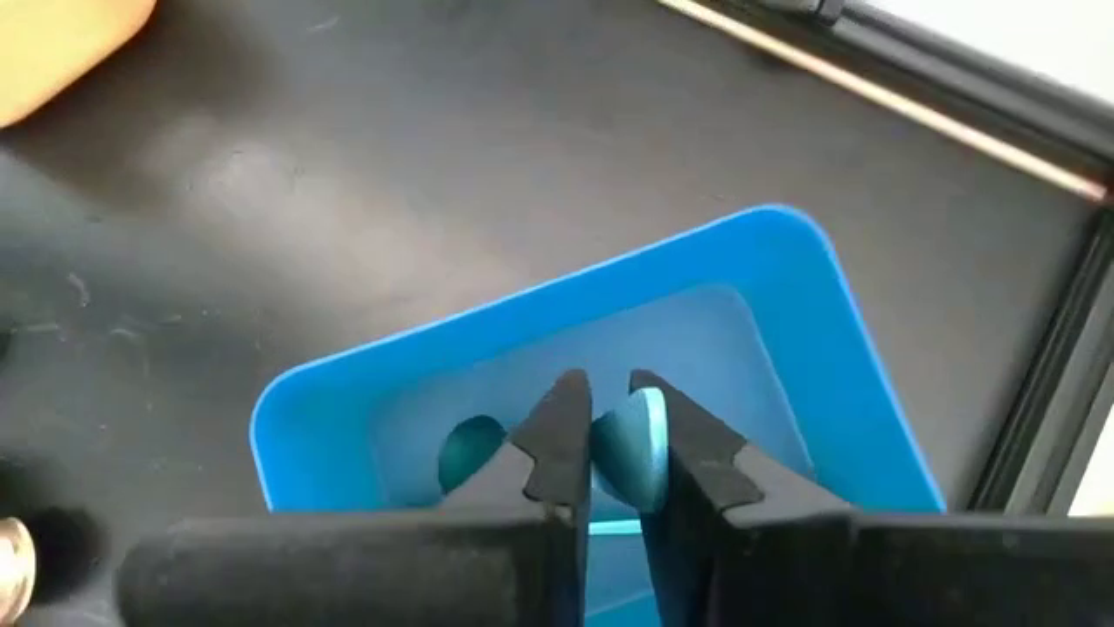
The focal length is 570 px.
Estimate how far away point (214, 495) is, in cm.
24.3
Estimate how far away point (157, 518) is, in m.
0.242
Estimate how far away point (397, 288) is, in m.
0.254
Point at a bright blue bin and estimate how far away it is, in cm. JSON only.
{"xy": [718, 307], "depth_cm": 24.4}
